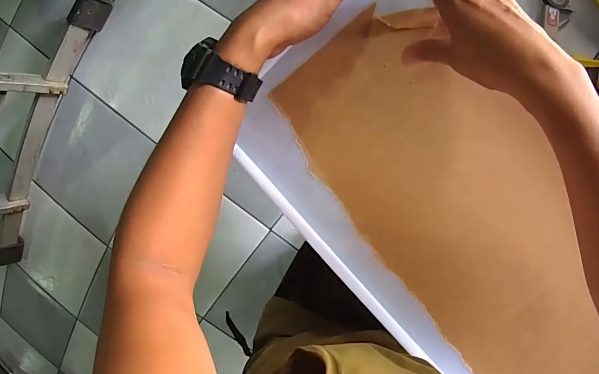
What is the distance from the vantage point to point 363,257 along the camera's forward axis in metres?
0.38

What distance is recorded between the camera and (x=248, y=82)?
0.31 metres

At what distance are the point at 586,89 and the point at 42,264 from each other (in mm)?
1211

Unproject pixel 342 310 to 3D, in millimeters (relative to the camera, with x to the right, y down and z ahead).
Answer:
(46, 132, 397)

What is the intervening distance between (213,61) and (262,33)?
45 mm

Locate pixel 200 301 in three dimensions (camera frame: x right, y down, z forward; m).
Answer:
(-0.244, 0.274, 0.889)

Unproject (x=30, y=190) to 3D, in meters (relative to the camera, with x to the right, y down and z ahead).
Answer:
(-0.711, -0.013, 0.839)

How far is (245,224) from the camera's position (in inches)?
32.62

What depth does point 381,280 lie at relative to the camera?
0.38 meters

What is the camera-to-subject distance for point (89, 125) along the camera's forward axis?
2.627ft

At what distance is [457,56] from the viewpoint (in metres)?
0.27

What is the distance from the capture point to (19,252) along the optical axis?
89.6cm

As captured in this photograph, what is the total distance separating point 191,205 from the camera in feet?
1.05

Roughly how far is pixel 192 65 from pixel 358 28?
0.17 meters

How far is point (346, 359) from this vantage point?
27.1 cm
